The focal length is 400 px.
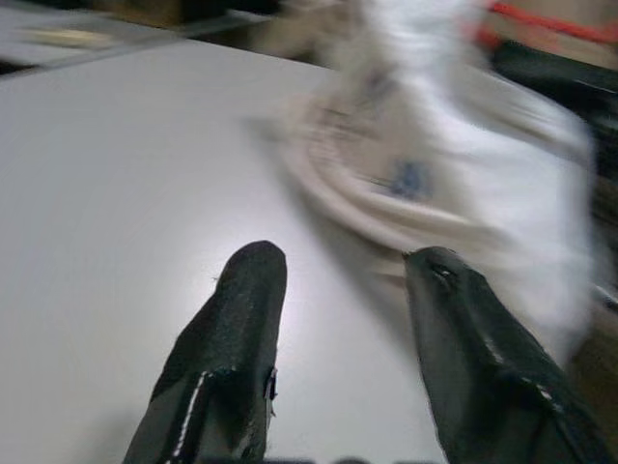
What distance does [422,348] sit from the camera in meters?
0.086

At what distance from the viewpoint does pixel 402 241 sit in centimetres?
25.2

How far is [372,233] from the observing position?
267 millimetres

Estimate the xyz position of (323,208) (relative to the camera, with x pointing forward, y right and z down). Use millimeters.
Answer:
(328, 11, -21)

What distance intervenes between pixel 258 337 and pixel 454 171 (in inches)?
7.21

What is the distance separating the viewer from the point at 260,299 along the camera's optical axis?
71 mm

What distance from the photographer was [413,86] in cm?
25.4

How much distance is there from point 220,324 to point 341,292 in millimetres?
218

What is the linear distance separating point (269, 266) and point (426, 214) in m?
0.170

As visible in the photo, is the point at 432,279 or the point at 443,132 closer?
the point at 432,279

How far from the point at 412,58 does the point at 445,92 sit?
40mm

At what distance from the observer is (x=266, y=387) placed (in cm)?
6.7

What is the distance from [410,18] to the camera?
27.4 cm

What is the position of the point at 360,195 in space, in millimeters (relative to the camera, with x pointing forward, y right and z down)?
(278, 36, -27)

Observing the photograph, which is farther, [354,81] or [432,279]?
[354,81]

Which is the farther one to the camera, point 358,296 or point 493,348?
point 358,296

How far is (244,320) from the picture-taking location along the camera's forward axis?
6.6 cm

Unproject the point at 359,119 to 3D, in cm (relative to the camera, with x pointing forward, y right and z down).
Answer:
(30.6, 3.9, -9.1)

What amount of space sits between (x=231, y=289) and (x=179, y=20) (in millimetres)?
981

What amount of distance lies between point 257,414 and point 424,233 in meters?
0.190

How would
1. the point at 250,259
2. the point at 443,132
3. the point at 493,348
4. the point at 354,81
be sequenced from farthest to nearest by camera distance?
1. the point at 354,81
2. the point at 443,132
3. the point at 250,259
4. the point at 493,348

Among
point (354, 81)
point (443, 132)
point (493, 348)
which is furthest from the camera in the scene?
point (354, 81)

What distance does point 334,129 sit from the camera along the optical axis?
33.6cm
